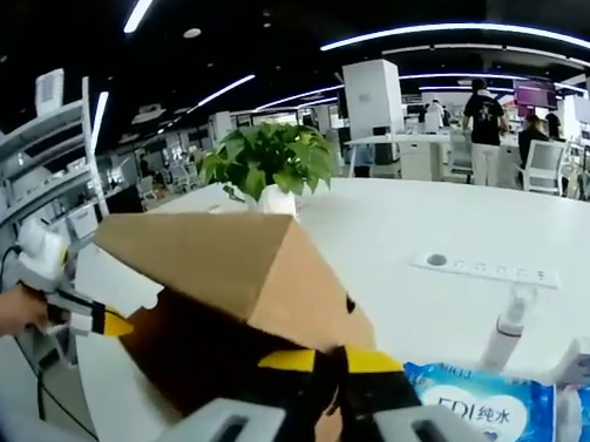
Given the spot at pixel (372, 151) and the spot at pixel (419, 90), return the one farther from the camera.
the spot at pixel (419, 90)
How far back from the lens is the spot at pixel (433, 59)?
4.32 m
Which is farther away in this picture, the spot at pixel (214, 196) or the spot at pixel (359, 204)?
the spot at pixel (214, 196)
